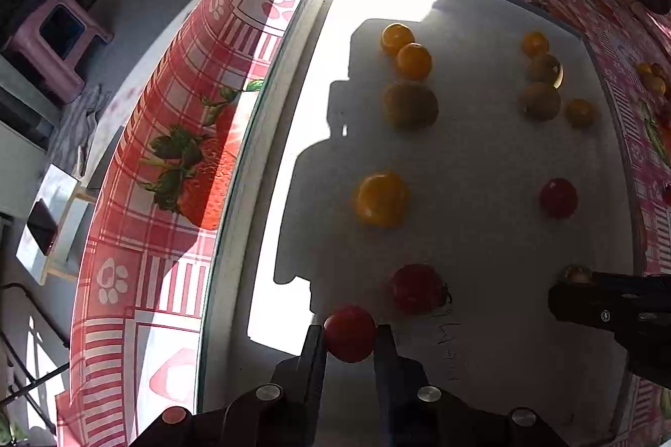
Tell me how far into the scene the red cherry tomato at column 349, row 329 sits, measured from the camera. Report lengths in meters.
0.116 meters

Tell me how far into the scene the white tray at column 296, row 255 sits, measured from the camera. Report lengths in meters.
0.137 meters

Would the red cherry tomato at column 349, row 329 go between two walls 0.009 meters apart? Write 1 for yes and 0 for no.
0

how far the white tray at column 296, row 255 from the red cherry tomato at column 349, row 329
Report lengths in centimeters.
4.2 centimeters

